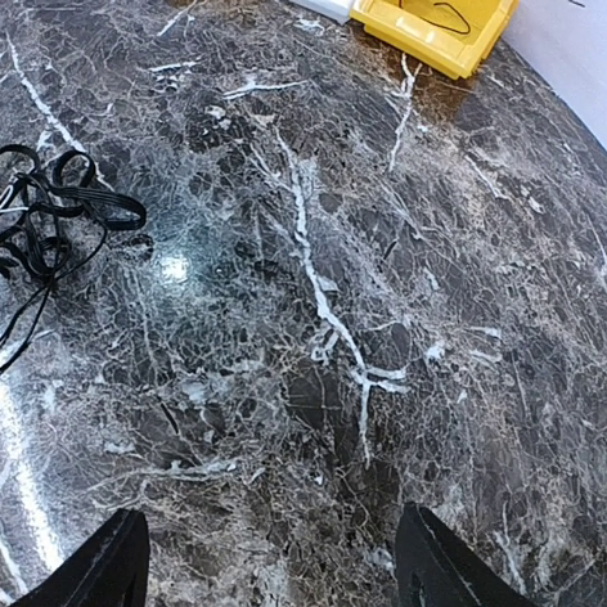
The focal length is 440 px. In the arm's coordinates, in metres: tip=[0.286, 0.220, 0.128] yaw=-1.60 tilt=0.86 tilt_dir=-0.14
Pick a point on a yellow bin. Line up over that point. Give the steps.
Yellow bin: pixel (458, 44)
Where the gripper would land: (243, 510)
Error right in the image ≈ 0.170 m
Error up in the image ≈ 0.338 m
Image right, in the arm's axes = (cos(yaw), sin(yaw)) = (cos(-1.60), sin(-1.60)) = (-0.029, -1.000)
Image up, in the arm's axes = (-sin(yaw), cos(yaw)) = (1.000, -0.029)
Move = error right · image right + error up · image up = 0.170 · (-0.029, -1.000) + 0.338 · (1.000, -0.029) = (0.333, -0.180) m
Goal = tip + move = (0.286, 0.220) + (0.333, -0.180) = (0.619, 0.040) m
Length of the move = √(0.333² + (-0.180)²) = 0.379 m
Lined up before moving (within 0.02 m)? 0.379 ≥ 0.02, so no
